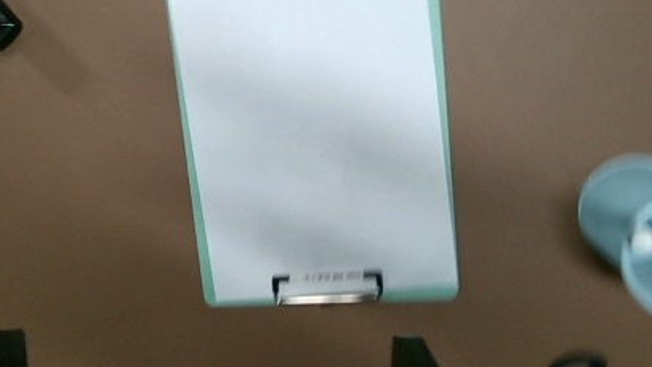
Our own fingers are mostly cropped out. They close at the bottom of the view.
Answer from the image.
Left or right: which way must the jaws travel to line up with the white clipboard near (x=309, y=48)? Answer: Right
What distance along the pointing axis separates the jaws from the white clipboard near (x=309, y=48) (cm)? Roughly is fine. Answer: About 36 centimetres
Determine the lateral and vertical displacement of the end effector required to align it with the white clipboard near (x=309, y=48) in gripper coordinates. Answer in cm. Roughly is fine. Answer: Right 6 centimetres and up 8 centimetres
